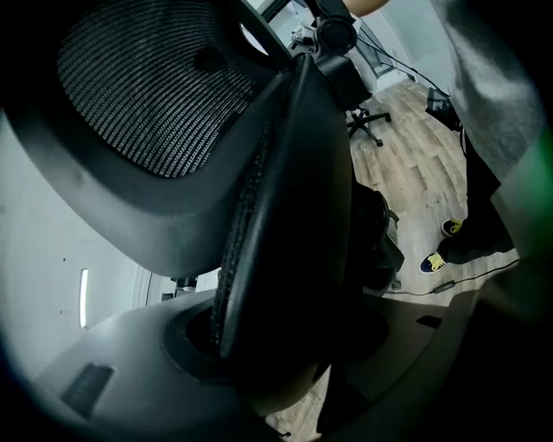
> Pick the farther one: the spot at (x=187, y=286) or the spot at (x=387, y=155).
The spot at (x=187, y=286)
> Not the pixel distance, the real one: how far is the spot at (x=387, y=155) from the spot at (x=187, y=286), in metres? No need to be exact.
3.8 meters
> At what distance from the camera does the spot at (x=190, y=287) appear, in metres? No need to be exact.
2.4 meters
